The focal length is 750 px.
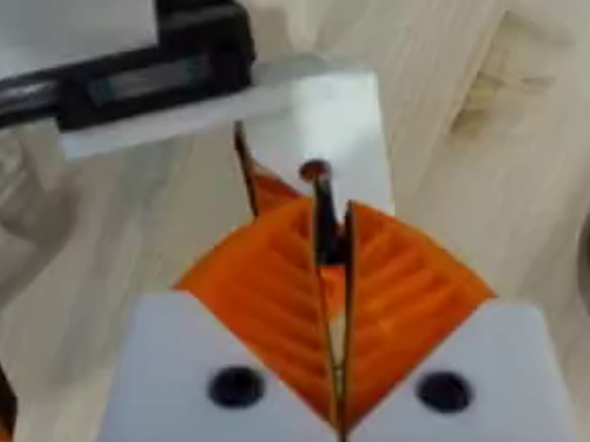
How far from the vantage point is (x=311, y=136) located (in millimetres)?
213

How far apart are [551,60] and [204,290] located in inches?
12.30

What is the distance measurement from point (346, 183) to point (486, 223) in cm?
24.4

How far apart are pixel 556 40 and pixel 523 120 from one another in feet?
0.156

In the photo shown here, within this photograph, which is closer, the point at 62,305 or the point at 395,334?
the point at 395,334

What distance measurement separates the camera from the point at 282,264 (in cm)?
17.6

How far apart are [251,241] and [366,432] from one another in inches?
2.37

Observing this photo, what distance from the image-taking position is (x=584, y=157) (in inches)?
17.39

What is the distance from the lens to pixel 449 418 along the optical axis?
13.7cm

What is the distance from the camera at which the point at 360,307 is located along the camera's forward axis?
0.554 ft

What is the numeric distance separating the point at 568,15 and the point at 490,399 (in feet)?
1.059

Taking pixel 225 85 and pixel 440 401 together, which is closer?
pixel 440 401

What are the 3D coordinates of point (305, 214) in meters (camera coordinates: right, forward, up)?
(0.003, 0.185, 0.002)

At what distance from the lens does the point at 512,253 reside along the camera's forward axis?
0.459m

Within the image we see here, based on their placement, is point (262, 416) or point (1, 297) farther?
point (1, 297)

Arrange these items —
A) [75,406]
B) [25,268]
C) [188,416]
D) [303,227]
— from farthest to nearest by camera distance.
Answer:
[75,406], [25,268], [303,227], [188,416]

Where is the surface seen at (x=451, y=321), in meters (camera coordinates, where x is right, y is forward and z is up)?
(0.034, 0.163, -0.022)

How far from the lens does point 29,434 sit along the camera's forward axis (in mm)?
446

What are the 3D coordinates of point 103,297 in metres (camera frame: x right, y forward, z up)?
(-0.105, 0.420, -0.042)

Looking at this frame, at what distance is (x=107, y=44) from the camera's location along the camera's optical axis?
16.9 centimetres

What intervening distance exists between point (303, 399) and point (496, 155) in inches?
12.23

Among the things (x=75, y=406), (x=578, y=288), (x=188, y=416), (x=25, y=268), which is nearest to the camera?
(x=188, y=416)

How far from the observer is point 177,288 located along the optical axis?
0.556 ft
